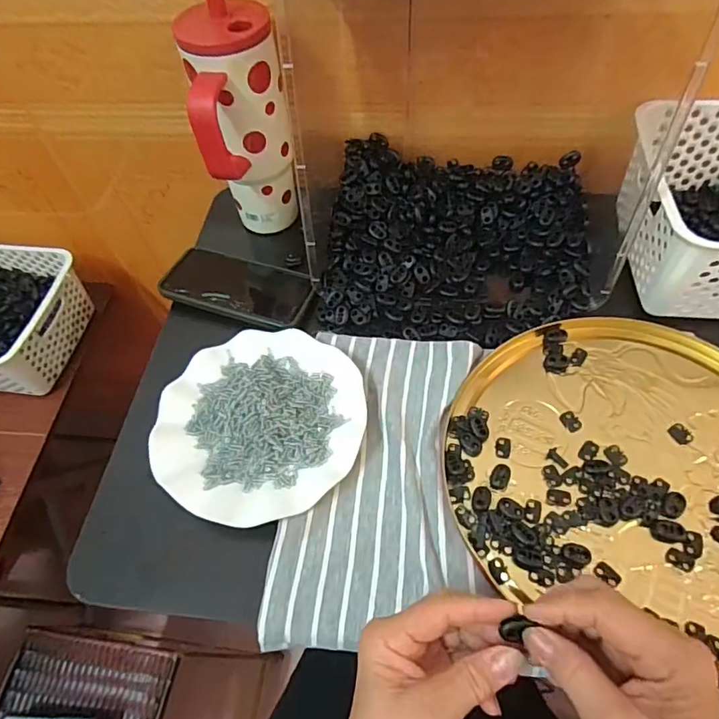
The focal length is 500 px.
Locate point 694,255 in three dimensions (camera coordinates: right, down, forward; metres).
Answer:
(0.280, -0.087, 0.421)

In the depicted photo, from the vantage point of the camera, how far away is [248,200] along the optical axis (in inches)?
22.03

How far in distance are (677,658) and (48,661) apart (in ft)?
2.779

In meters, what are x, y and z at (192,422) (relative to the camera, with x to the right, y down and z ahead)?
(-0.151, 0.058, 0.452)

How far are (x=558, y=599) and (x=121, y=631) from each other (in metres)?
0.987

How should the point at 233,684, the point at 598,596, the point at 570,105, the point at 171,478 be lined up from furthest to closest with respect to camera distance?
the point at 233,684
the point at 570,105
the point at 171,478
the point at 598,596

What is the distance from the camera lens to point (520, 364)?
47.3cm

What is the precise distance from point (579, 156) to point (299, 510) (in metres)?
0.458

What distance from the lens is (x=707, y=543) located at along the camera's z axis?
1.236 feet

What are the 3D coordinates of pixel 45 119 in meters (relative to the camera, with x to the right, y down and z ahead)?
(-0.379, -0.289, 0.607)

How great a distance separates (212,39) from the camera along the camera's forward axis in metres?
0.434

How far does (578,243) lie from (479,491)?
27.6 centimetres

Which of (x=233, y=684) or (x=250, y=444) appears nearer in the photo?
(x=250, y=444)

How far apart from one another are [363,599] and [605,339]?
12.79 inches

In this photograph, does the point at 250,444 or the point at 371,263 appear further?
the point at 371,263

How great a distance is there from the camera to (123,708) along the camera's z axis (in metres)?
0.703

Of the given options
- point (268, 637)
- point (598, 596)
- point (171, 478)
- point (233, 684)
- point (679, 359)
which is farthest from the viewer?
point (233, 684)

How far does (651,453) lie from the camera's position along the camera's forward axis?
41.8 cm

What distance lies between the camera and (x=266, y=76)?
45.5 cm

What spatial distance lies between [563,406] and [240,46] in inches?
16.48

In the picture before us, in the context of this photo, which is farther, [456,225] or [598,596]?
[456,225]

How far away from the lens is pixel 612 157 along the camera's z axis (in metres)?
0.528

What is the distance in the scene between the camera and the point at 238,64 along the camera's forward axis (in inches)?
17.19
